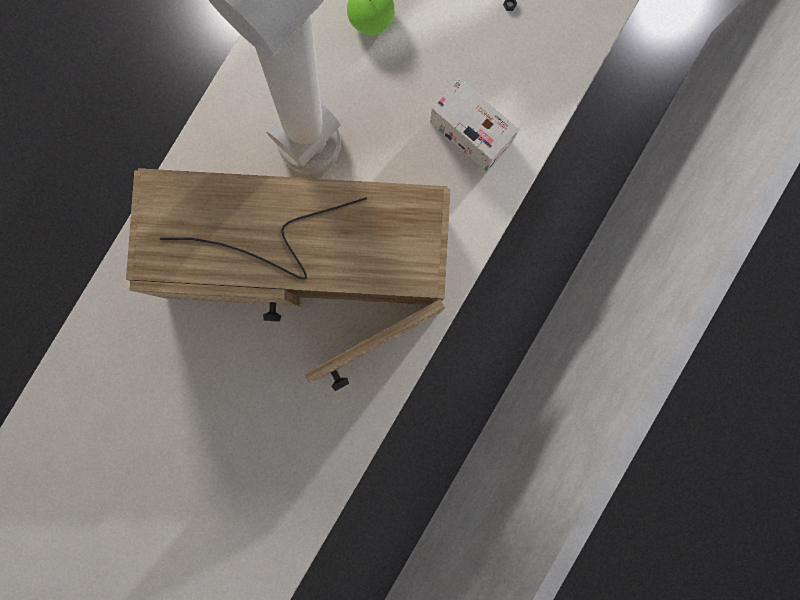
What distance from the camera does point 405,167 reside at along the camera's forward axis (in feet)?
4.42

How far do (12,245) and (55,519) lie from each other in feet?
3.28

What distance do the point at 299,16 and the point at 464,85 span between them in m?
0.64

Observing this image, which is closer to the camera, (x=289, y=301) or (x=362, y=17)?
(x=289, y=301)

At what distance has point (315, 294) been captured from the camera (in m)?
1.33

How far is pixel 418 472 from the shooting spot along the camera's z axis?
6.710 ft

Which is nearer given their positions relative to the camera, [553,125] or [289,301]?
[289,301]

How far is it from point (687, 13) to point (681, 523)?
4.194 ft

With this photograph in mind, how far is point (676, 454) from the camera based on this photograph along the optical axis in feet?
6.72

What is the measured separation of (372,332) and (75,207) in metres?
1.11

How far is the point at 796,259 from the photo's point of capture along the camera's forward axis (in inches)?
81.73

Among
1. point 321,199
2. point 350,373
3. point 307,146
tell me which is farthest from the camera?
point 350,373

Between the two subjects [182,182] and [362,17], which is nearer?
[182,182]

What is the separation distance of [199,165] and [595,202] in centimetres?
109.9

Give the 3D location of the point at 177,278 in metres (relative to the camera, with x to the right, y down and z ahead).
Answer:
(-0.307, -0.030, 1.146)

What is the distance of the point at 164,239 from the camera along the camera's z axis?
114.7 cm

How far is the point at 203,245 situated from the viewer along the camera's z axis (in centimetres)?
114.9

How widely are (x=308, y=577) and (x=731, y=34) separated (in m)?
1.58

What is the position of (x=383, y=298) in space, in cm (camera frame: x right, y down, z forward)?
(-2.6, -0.2, 132.5)

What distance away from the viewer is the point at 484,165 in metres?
1.32

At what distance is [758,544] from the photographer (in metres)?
2.03

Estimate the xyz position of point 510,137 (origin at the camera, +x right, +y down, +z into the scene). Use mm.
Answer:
(169, -248, 1269)

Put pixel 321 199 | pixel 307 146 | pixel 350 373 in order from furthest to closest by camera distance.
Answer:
pixel 350 373 → pixel 307 146 → pixel 321 199
